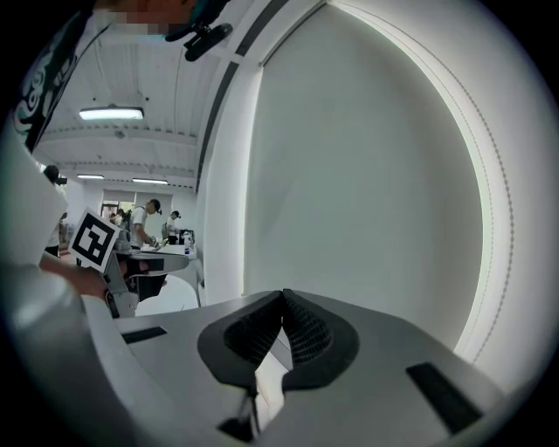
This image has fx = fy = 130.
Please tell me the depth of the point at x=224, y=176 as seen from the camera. Approximately 25.1 in.
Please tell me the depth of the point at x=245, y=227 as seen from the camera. Approximately 25.8 in.
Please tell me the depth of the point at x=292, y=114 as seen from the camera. Approximately 15.8 in.
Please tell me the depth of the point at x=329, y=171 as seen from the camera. Approximately 10.8 in.
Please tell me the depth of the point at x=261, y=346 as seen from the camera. Approximately 2.9 in.
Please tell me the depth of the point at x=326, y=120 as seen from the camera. Approximately 11.0 in.
